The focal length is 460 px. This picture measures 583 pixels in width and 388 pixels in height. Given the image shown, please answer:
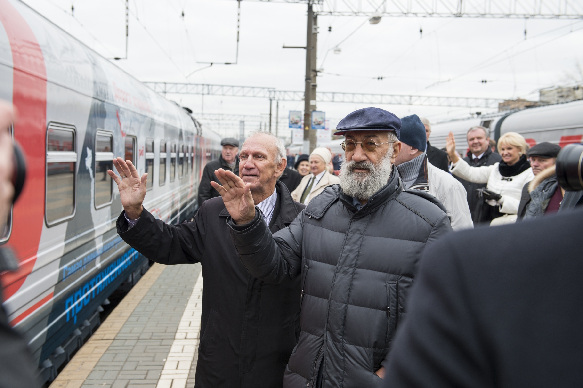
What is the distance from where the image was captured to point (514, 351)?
0.61 meters

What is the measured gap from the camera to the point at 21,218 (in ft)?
10.9

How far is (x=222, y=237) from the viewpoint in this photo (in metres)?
2.54

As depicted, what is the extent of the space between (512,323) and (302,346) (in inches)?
59.6

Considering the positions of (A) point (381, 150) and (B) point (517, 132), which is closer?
(A) point (381, 150)

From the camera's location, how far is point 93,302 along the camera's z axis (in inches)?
196

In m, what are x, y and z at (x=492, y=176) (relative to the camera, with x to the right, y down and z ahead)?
(2.18, -0.19, 5.01)

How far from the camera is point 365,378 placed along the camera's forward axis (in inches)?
70.5

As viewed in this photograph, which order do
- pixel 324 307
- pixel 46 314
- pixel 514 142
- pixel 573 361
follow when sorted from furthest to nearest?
pixel 514 142 > pixel 46 314 > pixel 324 307 > pixel 573 361

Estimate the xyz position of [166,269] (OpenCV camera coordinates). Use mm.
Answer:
(-2079, 1256, 7703)

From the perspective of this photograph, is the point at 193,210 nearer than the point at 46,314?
No

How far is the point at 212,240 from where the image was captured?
8.43 feet

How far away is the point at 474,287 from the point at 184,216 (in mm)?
12359

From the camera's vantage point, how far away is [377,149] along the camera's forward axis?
2.24m

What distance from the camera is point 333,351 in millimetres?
1896

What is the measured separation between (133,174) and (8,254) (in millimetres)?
1744

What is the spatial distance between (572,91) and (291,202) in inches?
1501

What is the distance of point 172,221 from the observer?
10539 millimetres

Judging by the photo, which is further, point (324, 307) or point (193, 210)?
point (193, 210)

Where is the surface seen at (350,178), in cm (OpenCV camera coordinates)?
(28, -7, 221)

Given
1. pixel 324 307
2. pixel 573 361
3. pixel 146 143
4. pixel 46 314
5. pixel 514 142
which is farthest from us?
pixel 146 143

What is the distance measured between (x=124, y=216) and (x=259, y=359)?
1.02m

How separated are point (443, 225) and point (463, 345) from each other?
4.51 feet
